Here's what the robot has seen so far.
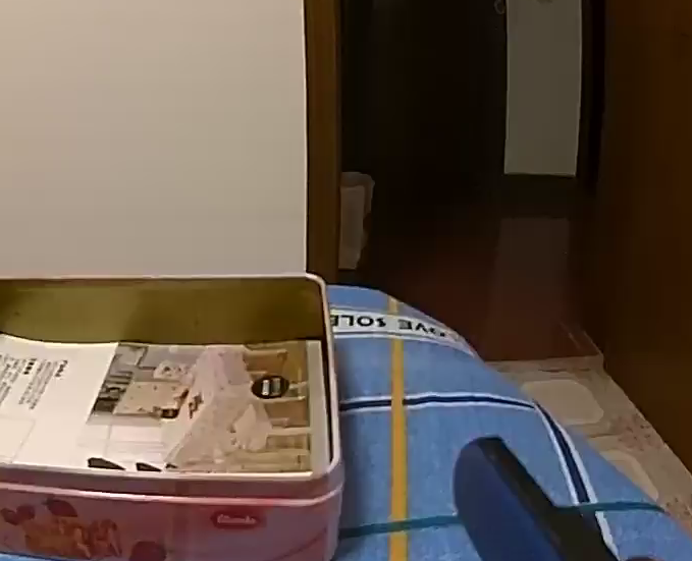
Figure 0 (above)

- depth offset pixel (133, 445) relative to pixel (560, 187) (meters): -2.80
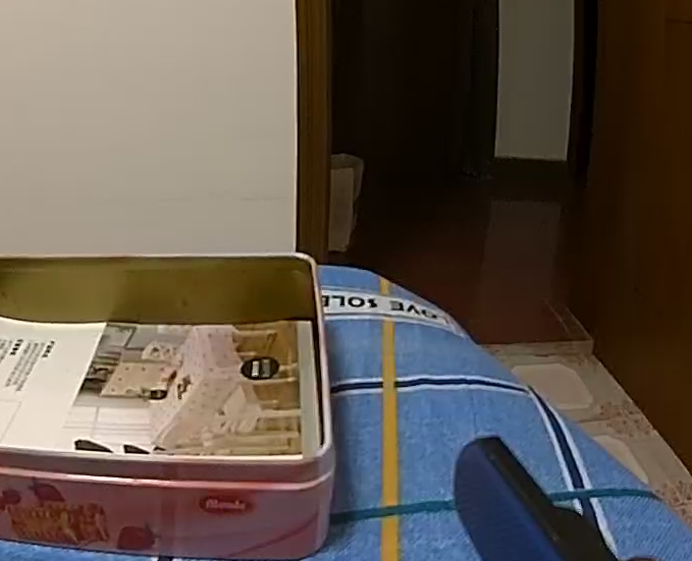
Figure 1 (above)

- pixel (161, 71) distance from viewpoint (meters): 1.17
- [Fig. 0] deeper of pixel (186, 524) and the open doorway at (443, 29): open doorway at (443, 29)
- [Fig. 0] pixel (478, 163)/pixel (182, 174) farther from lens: pixel (478, 163)
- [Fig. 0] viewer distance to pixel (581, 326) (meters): 1.76
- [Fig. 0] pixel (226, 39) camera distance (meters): 1.17
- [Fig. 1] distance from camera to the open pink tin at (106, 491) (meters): 0.18
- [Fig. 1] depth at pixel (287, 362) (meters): 0.30
